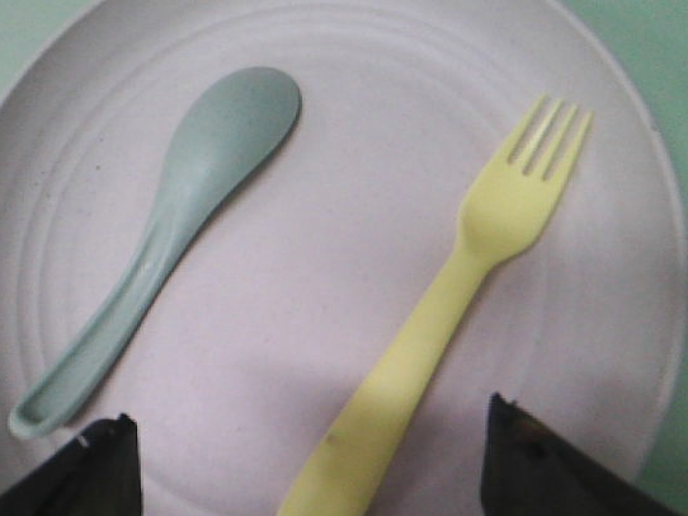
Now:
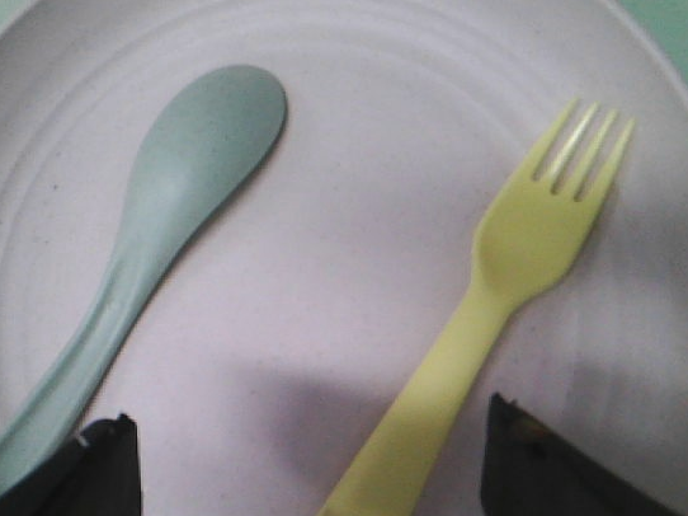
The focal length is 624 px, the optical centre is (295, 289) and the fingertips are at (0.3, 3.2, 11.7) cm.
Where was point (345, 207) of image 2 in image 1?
[350, 185]
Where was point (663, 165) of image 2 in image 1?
[615, 152]
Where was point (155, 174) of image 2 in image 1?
[188, 153]
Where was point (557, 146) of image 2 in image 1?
[529, 135]
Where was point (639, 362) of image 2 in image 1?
[587, 331]
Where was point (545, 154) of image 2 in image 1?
[518, 141]
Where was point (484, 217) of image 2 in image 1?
[467, 193]
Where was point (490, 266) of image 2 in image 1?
[471, 233]
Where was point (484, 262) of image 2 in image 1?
[466, 230]
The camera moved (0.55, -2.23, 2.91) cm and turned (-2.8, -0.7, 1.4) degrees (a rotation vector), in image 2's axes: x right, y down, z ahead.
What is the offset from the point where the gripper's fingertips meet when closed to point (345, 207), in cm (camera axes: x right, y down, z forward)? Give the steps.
Same point in image 1: (350, 185)
Lens distortion: small
With the camera's turn undone = (350, 185) rotated by (2.8, 0.7, -1.4) degrees = (355, 152)
Disparity in y = 152 - 207 = -55 px
Pixels from centre = 152 - 289 = -137 px
Depth = (focal length * move down - pixels from centre * move ahead) / disparity = (624 * (-2.23) - (-137) * 2.91) / (-55) = (-1391.52 - (-398.67)) / (-55) = -992.85 / (-55) = 18.1 cm
Right of the camera = (x - centre x) * depth / focal length = (345 - 295) * 18.1 / 624 = 1.5 cm
Down from the camera = (y - centre y) * depth / focal length = (207 - 289) * 18.1 / 624 = -2.4 cm
Offset = (right, down, depth) - fingertips = (1.5, -2.4, 18.1) - (0.3, 3.2, 11.7) = (1.2, -5.6, 6.4) cm
Between the fingers? no
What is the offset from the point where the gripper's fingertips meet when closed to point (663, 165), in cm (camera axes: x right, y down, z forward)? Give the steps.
Same point in image 1: (615, 152)
Lens distortion: small
With the camera's turn undone = (615, 152) rotated by (2.8, 0.7, -1.4) degrees = (625, 111)
Disparity in y = 111 - 165 = -54 px
Pixels from centre = 111 - 289 = -178 px
Depth = (focal length * move down - pixels from centre * move ahead) / disparity = (624 * (-2.23) - (-178) * 2.91) / (-54) = (-1391.52 - (-517.98)) / (-54) = -873.54 / (-54) = 16.2 cm
Right of the camera = (x - centre x) * depth / focal length = (663 - 295) * 16.2 / 624 = 9.6 cm
Down from the camera = (y - centre y) * depth / focal length = (165 - 289) * 16.2 / 624 = -3.2 cm
Offset = (right, down, depth) - fingertips = (9.6, -3.2, 16.2) - (0.3, 3.2, 11.7) = (9.3, -6.4, 4.5) cm
Between the fingers? no
